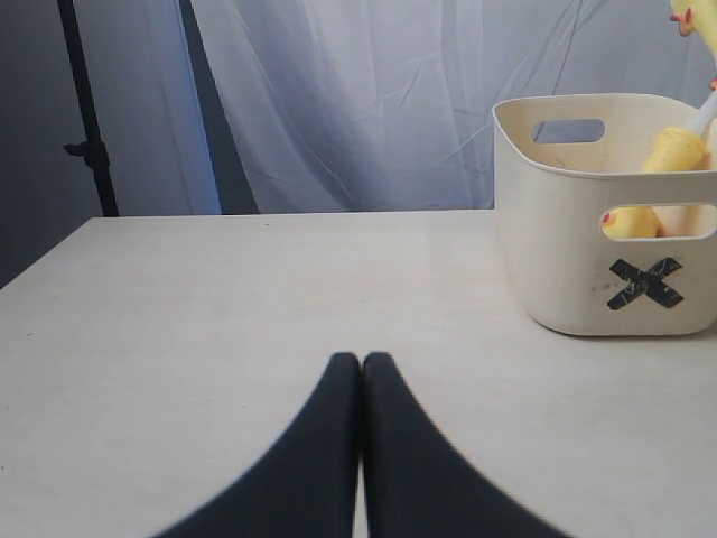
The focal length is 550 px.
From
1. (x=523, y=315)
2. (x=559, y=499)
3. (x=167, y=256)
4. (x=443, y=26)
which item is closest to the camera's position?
(x=559, y=499)

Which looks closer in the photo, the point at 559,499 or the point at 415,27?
the point at 559,499

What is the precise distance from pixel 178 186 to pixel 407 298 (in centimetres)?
69.7

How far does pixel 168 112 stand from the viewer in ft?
3.28

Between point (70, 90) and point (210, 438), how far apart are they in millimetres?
722

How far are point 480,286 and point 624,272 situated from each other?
147mm

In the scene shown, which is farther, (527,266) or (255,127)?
(255,127)

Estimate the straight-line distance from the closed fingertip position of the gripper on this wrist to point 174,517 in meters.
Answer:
0.27

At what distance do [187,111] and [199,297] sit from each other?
1.771ft

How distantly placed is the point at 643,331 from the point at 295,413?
0.920 feet

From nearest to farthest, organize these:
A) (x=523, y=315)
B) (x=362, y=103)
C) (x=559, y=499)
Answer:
1. (x=559, y=499)
2. (x=523, y=315)
3. (x=362, y=103)

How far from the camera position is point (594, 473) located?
33.8 centimetres

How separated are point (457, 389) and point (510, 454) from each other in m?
0.07

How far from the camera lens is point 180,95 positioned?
97.3cm

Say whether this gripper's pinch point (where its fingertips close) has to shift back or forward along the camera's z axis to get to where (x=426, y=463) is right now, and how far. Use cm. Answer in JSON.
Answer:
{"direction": "back", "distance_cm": 4.4}

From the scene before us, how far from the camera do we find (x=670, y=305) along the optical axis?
0.43 m

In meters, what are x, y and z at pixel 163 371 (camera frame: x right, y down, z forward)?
(-0.157, 0.103, 0.450)

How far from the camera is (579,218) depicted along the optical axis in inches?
15.65

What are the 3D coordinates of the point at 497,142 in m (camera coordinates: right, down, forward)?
(0.133, -0.096, 0.523)

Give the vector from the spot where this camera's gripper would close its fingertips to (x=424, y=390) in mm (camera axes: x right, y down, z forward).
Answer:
(48, 77, 291)

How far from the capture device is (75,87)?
0.79m

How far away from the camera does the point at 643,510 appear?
314 mm

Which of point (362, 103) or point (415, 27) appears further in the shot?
point (362, 103)

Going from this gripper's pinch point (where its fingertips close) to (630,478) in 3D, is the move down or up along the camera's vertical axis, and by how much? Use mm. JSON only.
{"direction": "down", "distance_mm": 108}

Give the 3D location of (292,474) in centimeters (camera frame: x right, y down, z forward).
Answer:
(-0.8, 3.0, 7.2)

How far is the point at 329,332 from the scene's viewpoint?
483 mm

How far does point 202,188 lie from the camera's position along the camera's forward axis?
1.06 m
